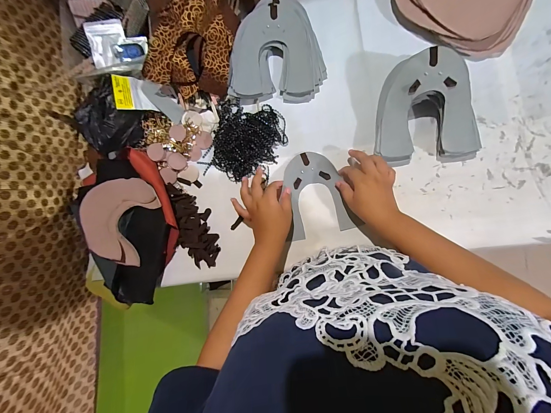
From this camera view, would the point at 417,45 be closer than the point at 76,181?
Yes

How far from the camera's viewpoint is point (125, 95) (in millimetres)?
480

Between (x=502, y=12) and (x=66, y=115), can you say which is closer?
(x=502, y=12)

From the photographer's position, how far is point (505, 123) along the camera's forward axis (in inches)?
16.98

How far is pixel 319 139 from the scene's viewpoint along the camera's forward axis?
486 mm

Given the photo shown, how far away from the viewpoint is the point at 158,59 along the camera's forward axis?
46.0cm

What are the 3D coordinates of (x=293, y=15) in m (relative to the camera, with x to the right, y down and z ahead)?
(0.035, -0.367, 0.473)

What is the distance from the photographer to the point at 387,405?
137 mm

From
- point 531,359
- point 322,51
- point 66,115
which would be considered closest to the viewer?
point 531,359

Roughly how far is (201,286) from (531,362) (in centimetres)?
127.6

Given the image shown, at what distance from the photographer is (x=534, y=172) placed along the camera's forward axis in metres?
0.417

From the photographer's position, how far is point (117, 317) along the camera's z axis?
72.2cm

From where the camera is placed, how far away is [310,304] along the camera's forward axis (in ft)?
0.682

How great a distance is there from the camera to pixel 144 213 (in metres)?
0.500

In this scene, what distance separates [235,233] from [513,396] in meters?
0.424

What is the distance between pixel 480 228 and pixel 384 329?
37.1 cm

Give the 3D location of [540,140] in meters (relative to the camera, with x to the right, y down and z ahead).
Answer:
(0.452, -0.113, 0.420)

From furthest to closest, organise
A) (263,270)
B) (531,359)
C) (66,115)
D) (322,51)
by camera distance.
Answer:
(66,115) > (322,51) > (263,270) > (531,359)

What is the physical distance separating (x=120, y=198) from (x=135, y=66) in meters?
0.274

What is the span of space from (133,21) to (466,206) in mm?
729

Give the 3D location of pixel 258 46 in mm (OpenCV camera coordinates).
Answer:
(-34, -314, 484)

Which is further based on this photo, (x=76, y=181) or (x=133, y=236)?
(x=76, y=181)

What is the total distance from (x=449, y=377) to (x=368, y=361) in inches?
1.70
